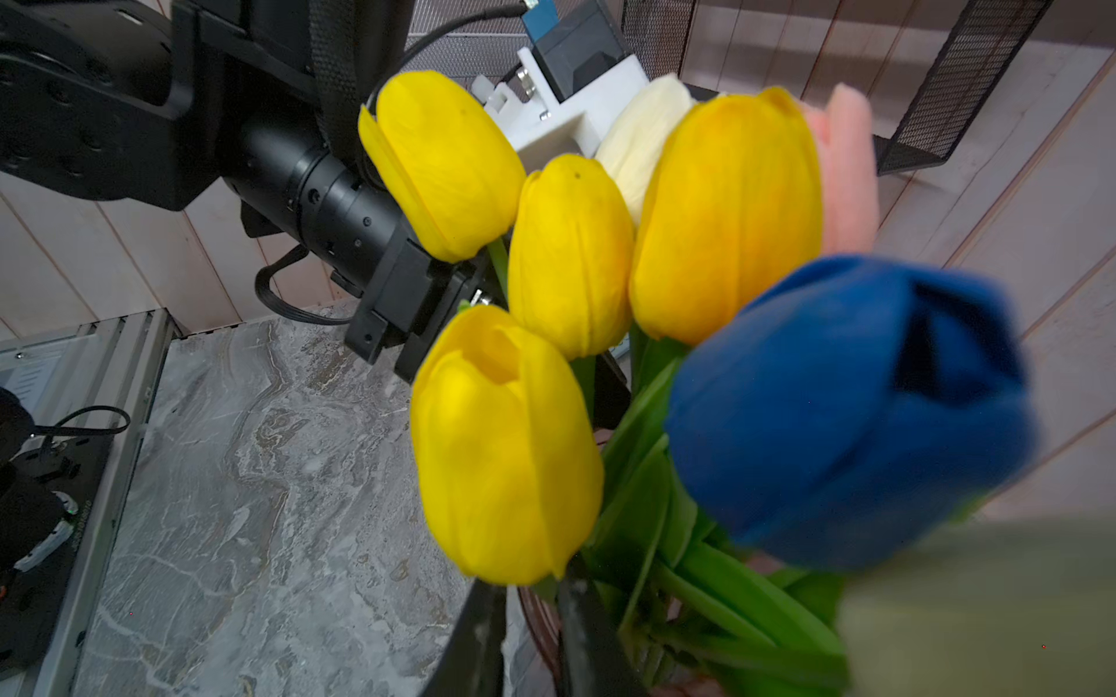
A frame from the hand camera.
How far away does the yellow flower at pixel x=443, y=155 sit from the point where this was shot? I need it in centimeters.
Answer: 9.4 centimeters
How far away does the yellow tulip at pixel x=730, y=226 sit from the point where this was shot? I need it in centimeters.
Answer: 6.9 centimeters
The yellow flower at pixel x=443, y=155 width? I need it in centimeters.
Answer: 3.1 centimeters
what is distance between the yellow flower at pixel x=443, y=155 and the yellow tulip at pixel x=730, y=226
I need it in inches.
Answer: 2.6 inches
